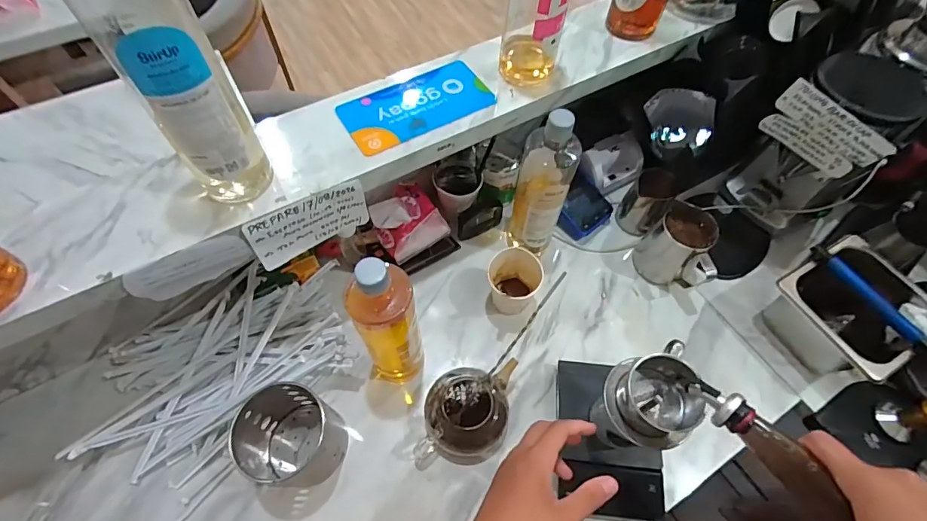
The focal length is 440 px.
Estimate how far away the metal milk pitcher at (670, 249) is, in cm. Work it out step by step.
Opposite edges: (636, 244), (715, 244)
Actual size ≈ 11.9 cm
Apparent size = 715 - 636 = 79 px
Depth = focal length · actual size / apparent size = 440 · 11.9 / 79 = 66.3 cm
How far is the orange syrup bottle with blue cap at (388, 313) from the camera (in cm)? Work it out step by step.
Opposite edges: (373, 257), (394, 383)
Actual size ≈ 15.0 cm
Apparent size = √((394 - 373)² + (383 - 257)²) = 128 px
Depth = focal length · actual size / apparent size = 440 · 15.0 / 128 = 51.6 cm
